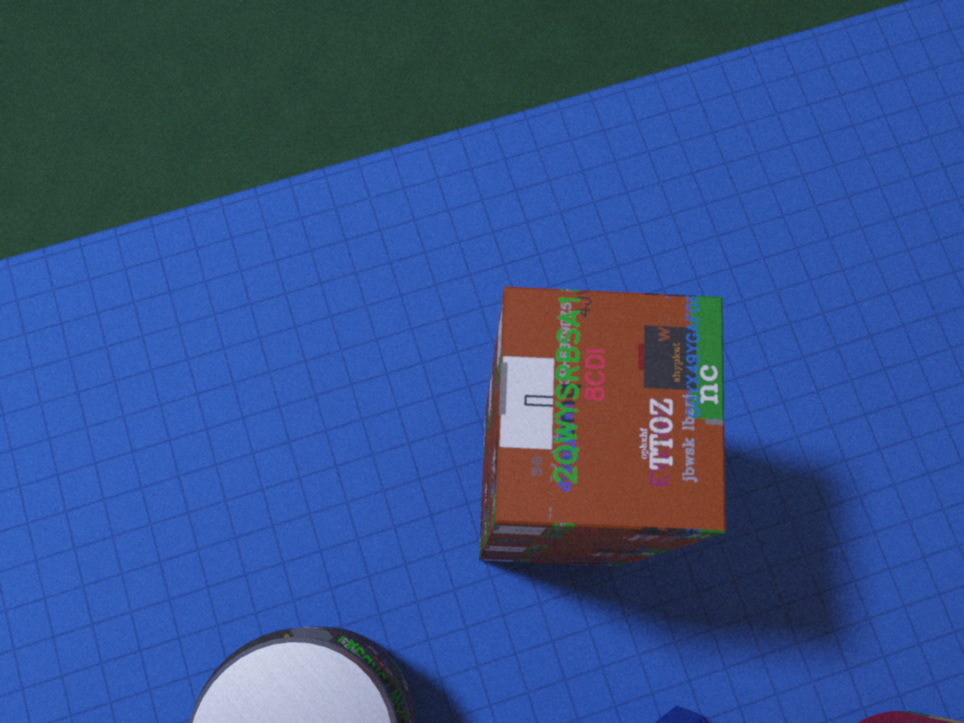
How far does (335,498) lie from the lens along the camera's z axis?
0.519 m

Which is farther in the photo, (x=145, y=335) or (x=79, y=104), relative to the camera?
(x=79, y=104)

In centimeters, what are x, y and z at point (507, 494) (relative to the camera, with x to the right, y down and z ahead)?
(0.8, 4.0, 31.6)

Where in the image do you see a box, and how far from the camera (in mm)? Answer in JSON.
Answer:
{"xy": [602, 426], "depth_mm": 321}

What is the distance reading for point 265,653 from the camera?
1.342 ft

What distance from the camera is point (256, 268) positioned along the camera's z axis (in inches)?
21.51

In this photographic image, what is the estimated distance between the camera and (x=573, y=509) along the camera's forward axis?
0.315 m

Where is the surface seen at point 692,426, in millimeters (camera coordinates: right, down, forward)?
(64, 20, 322)

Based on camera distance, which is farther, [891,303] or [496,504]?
[891,303]

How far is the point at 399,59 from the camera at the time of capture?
1501mm

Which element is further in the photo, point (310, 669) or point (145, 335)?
point (145, 335)

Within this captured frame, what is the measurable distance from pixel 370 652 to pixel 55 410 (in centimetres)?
21.4

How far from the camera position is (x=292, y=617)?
1.659ft

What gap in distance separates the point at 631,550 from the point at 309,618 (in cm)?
17.9

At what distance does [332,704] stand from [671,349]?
194 millimetres

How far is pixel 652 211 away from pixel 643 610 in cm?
20.5

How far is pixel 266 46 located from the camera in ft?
4.922

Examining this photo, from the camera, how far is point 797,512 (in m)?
0.524
